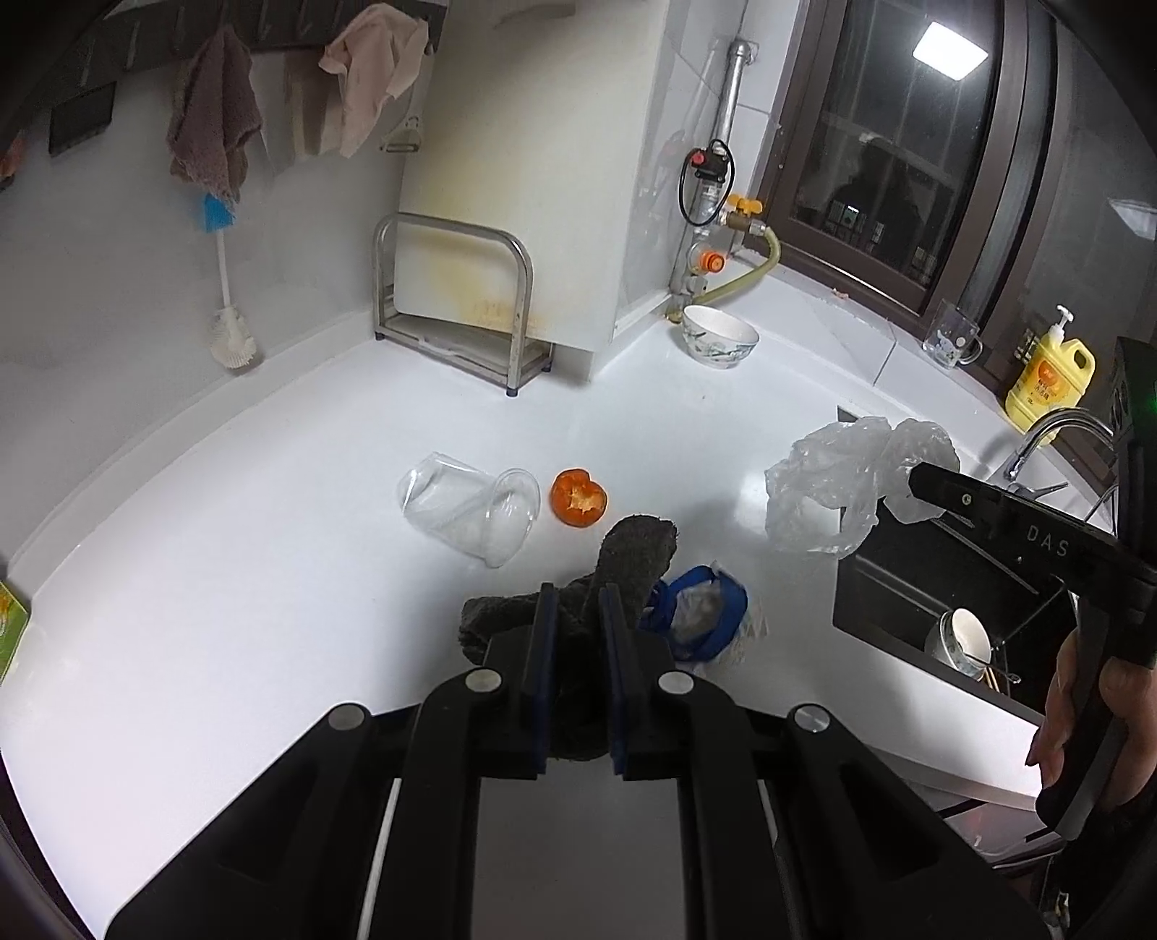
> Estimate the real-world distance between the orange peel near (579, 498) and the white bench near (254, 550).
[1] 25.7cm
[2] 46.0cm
[1] 25.7cm
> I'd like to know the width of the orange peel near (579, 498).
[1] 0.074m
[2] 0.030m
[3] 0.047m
[3] 0.047m
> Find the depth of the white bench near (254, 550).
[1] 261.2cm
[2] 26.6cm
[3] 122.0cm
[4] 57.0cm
[2] 26.6cm
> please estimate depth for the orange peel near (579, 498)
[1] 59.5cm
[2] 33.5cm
[2] 33.5cm
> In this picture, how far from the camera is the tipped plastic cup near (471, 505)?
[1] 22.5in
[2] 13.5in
[2] 13.5in
